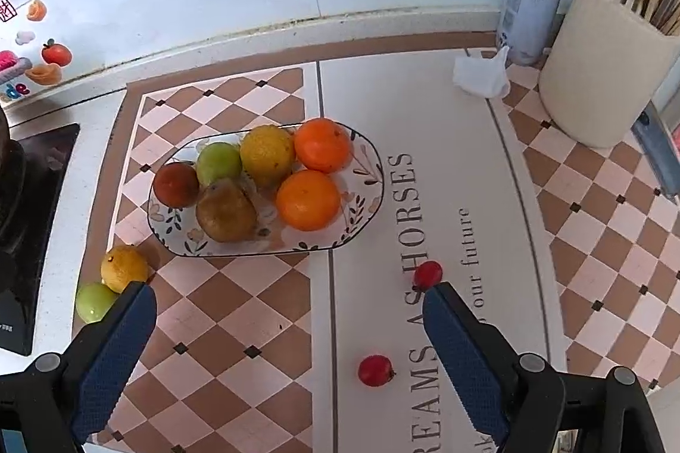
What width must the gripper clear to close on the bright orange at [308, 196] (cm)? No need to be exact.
approximately 6 centimeters

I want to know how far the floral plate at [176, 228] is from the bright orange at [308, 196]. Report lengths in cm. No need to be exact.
approximately 17 centimeters

